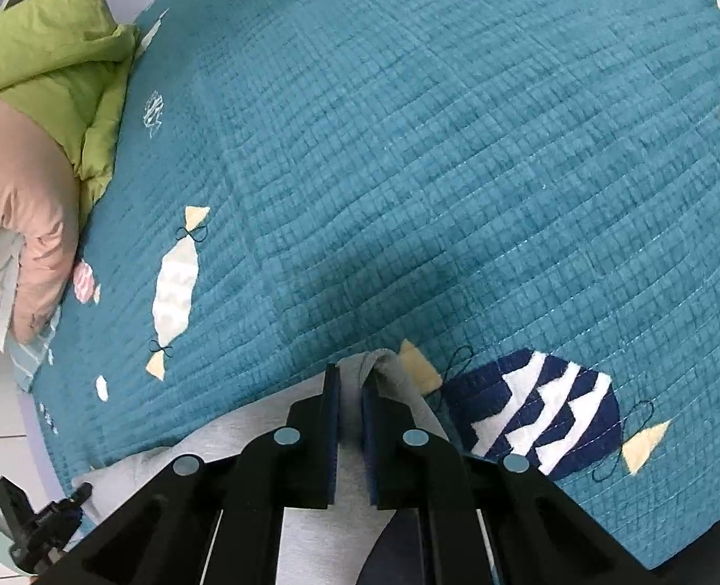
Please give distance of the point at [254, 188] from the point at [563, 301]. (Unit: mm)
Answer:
About 217 mm
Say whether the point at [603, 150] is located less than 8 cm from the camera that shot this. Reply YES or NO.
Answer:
NO
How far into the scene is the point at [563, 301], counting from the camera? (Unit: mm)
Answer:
About 140 mm
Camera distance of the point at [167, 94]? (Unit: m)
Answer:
About 0.306 m
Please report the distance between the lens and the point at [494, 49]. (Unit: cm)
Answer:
About 15.5 cm
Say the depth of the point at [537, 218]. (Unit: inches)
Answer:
About 5.8 in
